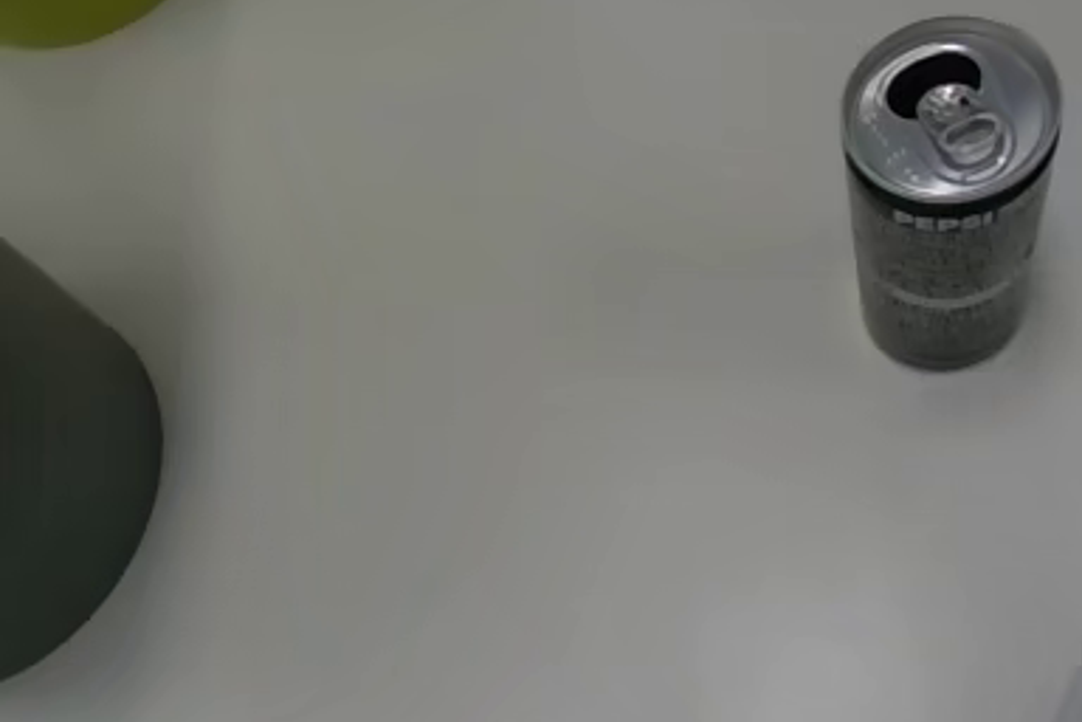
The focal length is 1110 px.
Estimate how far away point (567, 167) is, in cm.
40.7
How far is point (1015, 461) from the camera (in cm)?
34.1
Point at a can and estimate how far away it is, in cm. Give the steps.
Location: (950, 156)
Opposite edges: (849, 193), (1043, 193)
Apparent span = 1043 - 849 = 194 px
Actual span: about 4.7 cm
Distance = focal length * actual span / apparent span = 1110 * 4.7 / 194 = 26.9 cm
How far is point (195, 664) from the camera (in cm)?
37.8
